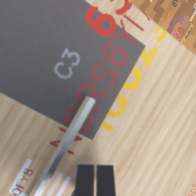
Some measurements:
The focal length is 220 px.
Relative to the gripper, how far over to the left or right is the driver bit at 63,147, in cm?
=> Left by 1.6 cm.
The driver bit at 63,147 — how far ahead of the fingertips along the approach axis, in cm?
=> 0.5 cm.
